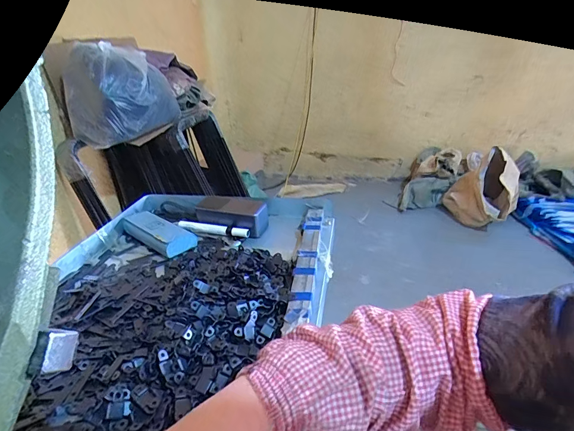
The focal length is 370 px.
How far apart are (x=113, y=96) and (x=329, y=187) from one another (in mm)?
1784

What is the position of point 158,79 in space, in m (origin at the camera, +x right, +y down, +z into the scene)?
(-0.469, -0.496, 1.340)

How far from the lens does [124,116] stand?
1.27m

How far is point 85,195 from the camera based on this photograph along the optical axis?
139.0cm

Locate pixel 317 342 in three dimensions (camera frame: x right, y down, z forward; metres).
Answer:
(0.026, 0.108, 0.314)

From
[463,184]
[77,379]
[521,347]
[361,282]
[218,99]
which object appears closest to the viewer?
[521,347]

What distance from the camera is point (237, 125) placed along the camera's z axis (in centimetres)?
275.4

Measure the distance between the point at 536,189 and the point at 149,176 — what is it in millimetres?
2287

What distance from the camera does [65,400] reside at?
35.7 centimetres

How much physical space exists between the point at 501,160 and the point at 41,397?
2.31 metres

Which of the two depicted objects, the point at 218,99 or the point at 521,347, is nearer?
the point at 521,347

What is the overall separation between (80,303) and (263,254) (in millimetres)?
260

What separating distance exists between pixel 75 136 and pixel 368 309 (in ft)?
4.41

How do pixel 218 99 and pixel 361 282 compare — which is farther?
pixel 218 99

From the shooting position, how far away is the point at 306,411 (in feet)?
0.87

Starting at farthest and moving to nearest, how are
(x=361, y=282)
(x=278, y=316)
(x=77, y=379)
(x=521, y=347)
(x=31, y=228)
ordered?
(x=361, y=282), (x=278, y=316), (x=77, y=379), (x=521, y=347), (x=31, y=228)

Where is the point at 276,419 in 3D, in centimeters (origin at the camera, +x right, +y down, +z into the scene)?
(-0.7, 14.2, 25.5)

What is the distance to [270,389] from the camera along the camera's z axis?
10.47 inches

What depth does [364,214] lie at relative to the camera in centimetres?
236.3

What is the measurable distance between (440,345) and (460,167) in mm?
2432

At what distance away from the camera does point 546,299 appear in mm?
272

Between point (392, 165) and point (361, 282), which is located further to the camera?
point (392, 165)

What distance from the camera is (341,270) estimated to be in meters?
1.93
